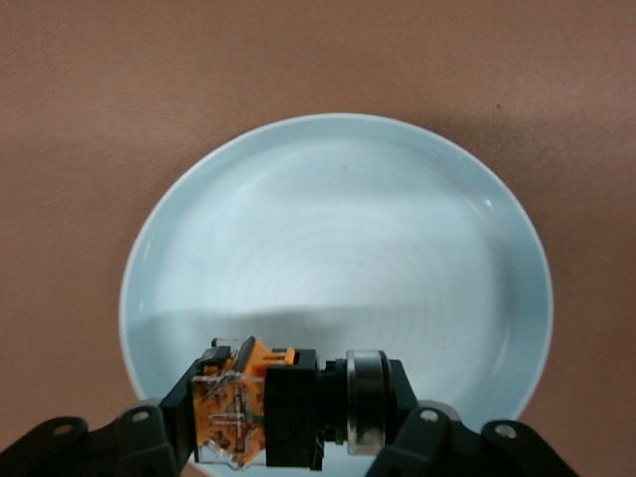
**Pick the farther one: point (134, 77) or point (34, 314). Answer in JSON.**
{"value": "point (34, 314)"}

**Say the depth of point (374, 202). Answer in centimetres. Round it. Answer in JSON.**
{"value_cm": 17}

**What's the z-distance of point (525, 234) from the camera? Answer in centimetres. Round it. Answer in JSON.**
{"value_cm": 16}

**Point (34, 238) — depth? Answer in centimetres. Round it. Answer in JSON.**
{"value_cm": 17}

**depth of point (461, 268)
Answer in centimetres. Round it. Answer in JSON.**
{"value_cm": 17}

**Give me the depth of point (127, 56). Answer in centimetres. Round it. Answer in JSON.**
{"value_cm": 16}

